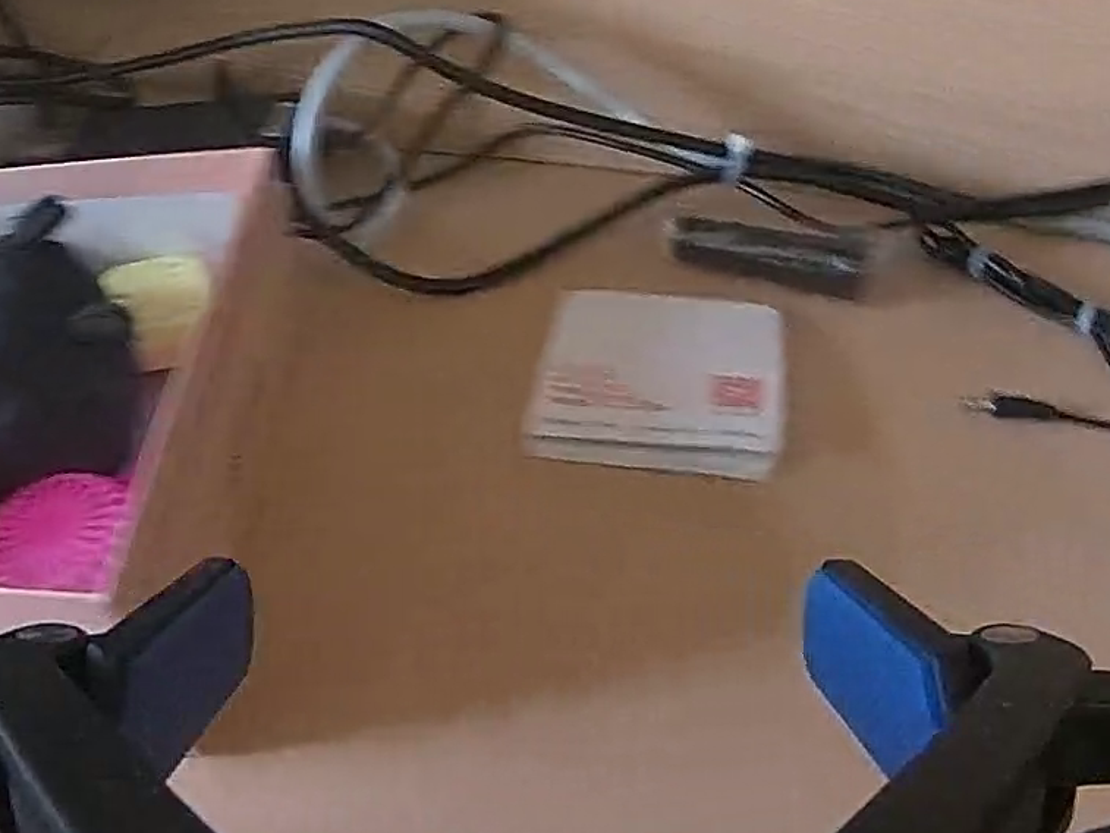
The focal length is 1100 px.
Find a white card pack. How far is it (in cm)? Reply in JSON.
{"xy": [656, 383], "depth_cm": 35.0}
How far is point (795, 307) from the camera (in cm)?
39.2
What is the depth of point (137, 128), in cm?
46.9
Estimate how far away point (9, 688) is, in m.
0.077
